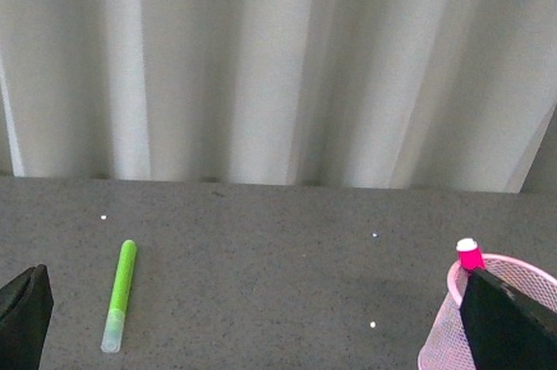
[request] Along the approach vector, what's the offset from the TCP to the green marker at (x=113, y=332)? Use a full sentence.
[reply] Looking down the gripper's axis, the fingertips are behind the green marker at (x=113, y=332) by 238 mm.
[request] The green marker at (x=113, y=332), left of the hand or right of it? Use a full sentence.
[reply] Measured against the claw, the green marker at (x=113, y=332) lies left.
